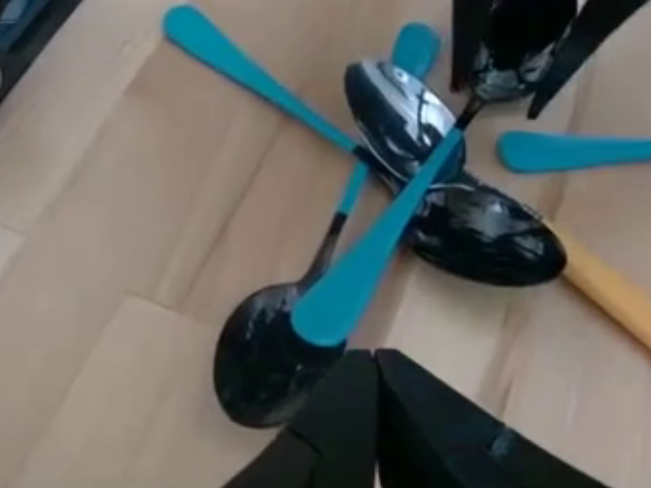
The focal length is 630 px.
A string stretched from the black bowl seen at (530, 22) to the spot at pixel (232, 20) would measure 5 inches.
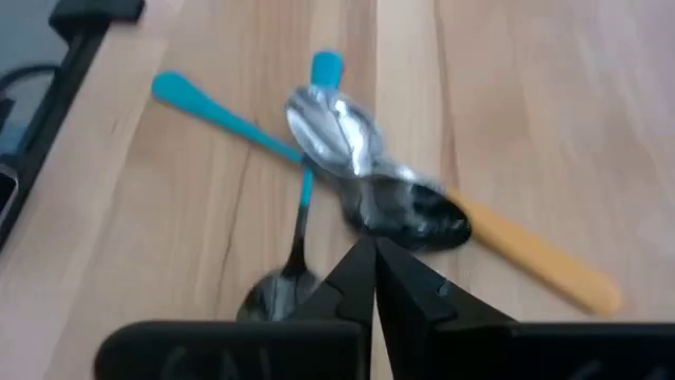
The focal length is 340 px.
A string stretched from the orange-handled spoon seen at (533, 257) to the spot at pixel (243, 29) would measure 9 inches.
